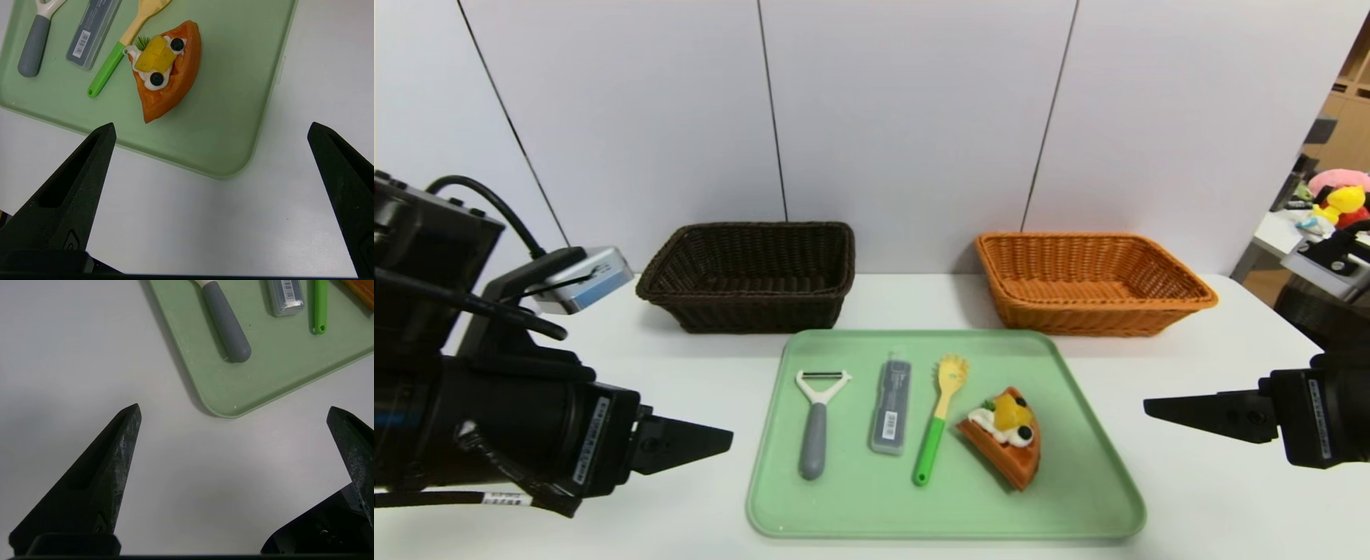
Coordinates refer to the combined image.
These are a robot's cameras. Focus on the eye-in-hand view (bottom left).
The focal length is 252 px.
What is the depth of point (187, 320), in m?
0.262
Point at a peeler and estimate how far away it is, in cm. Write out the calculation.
Location: (226, 321)
Endpoints: (213, 323), (234, 313)
Apparent size = sqrt((234 - 213)**2 + (323 - 313)**2) = 23 px
Physical size ~ 2.3 cm
Depth = focal length * physical size / apparent size = 252 * 2.3 / 23 = 25.2 cm
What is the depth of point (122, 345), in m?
0.245
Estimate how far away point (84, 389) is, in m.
0.236
